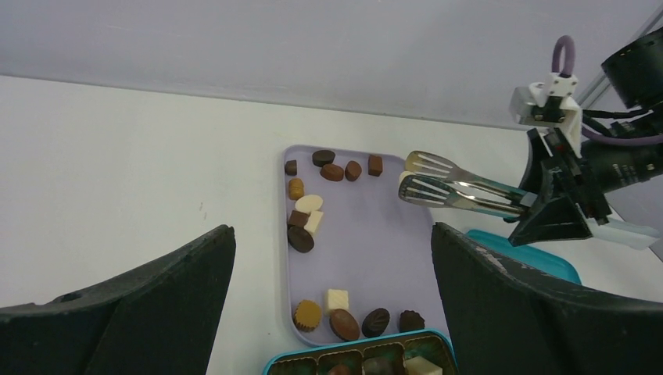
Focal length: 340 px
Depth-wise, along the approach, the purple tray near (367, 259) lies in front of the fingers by 12.3 centimeters.
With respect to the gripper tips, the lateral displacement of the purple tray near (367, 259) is 4.2 centimeters right.
